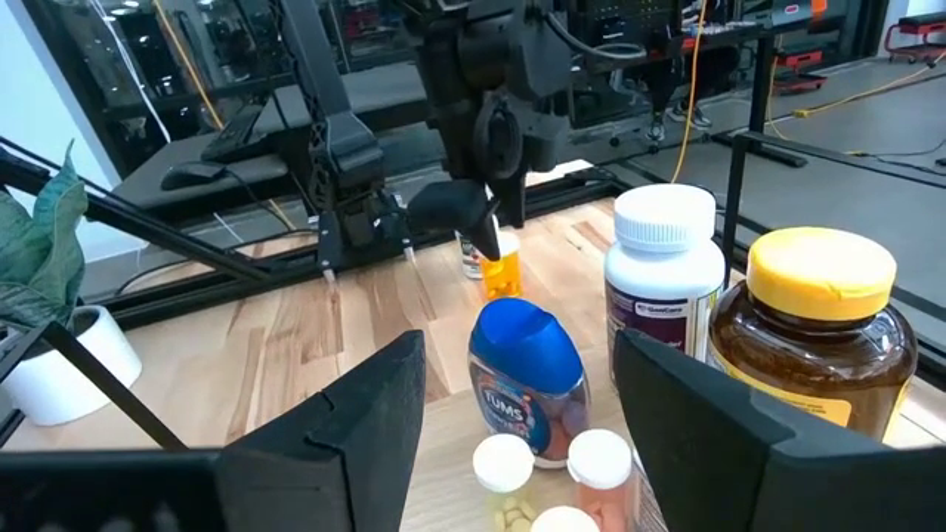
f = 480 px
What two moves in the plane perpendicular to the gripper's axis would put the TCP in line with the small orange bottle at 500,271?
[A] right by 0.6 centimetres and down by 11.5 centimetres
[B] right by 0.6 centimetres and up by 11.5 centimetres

A

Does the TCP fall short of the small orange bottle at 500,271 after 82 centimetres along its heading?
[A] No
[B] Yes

A

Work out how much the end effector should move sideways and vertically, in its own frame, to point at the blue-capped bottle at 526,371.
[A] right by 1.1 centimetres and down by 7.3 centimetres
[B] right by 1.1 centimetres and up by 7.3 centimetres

A

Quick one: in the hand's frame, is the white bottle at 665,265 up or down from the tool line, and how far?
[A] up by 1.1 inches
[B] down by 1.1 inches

B

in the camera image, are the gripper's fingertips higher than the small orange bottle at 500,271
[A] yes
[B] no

B

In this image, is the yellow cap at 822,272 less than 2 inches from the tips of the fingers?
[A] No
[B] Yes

A

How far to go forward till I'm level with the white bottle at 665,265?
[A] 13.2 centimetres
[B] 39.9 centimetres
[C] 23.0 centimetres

A

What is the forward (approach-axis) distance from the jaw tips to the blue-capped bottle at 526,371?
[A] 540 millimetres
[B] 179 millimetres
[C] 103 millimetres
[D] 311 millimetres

C

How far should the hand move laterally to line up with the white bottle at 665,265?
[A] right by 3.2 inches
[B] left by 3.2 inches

A

